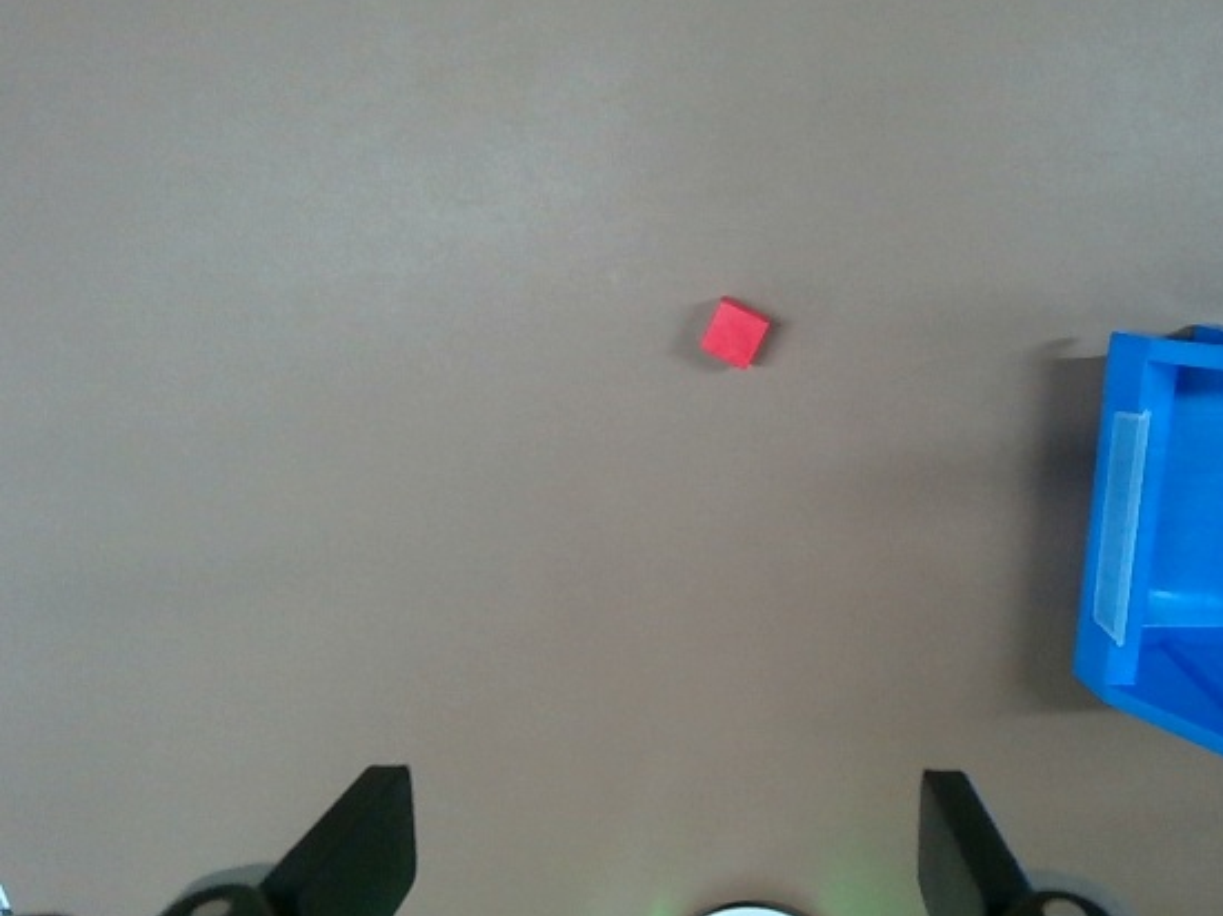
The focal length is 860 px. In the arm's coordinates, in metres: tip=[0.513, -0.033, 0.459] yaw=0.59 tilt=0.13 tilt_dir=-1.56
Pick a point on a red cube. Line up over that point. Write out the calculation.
Red cube: pixel (734, 336)
Spot straight below the gripper: (750, 462)
Offset right in the image ≈ -0.008 m
Offset up in the image ≈ 0.087 m
Image right, in the arm's axes = (cos(yaw), sin(yaw)) = (cos(0.59), sin(0.59)) = (0.831, 0.556)
Image up, in the arm's axes = (-sin(yaw), cos(yaw)) = (-0.556, 0.831)
Move = offset right · image right + offset up · image up = -0.008 · (0.831, 0.556) + 0.087 · (-0.556, 0.831) = (-0.055, 0.068) m
Target = tip + move = (0.513, -0.033) + (-0.055, 0.068) = (0.458, 0.035) m
Length of the move = √((-0.055)² + 0.068²) = 0.087 m
Lined up before the move (within 0.02 m)? 0.087 ≥ 0.02, so no
